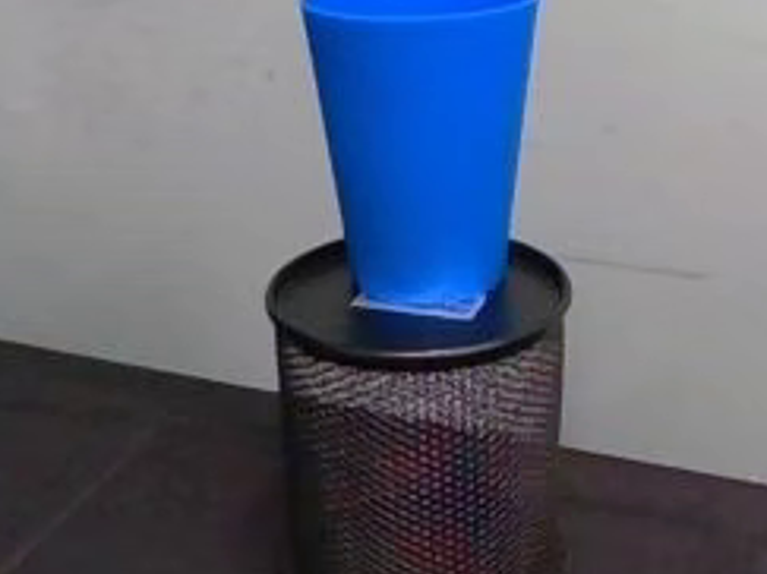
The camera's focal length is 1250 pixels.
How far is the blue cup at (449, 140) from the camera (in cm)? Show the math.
Physical span ~ 4.9 cm
Opposite edges: (329, 140), (519, 140)
Span in pixels = 519 - 329 = 190 px
Depth = focal length * physical span / span in pixels = 1250 * 4.9 / 190 = 32.2 cm
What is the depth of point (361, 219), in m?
0.334
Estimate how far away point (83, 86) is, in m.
0.814
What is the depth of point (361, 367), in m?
0.312
